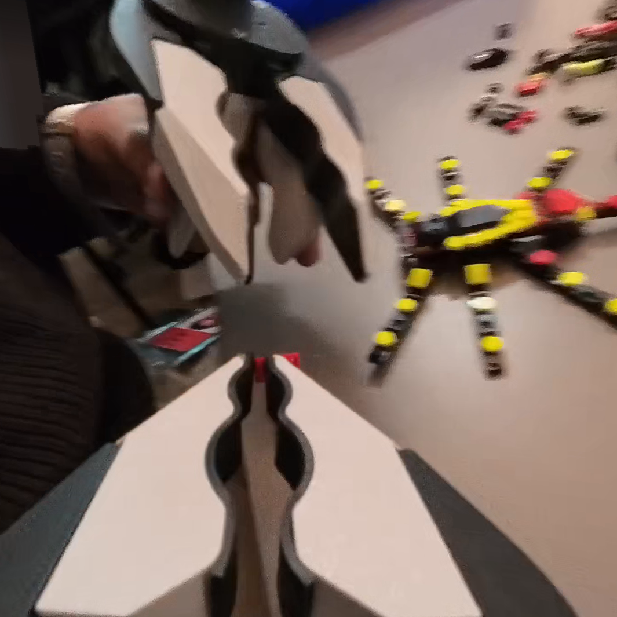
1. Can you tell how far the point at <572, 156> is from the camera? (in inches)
It's 11.8 inches away.
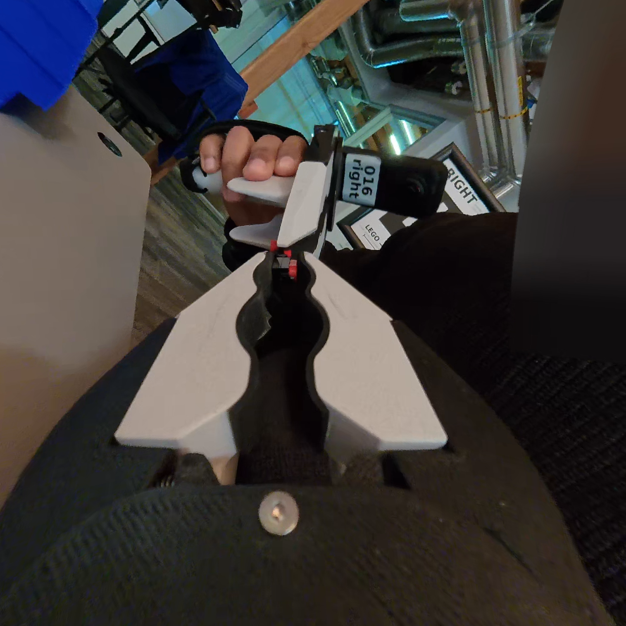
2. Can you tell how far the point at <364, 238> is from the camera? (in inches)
It's 30.5 inches away.
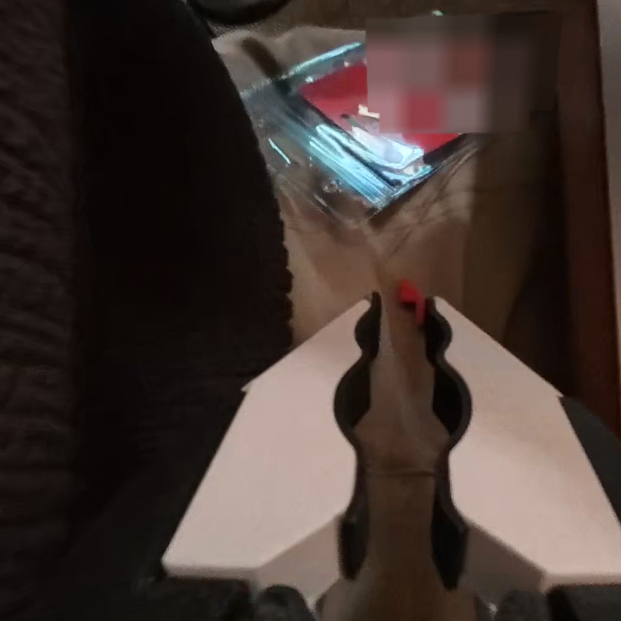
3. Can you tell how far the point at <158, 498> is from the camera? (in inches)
It's 3.0 inches away.
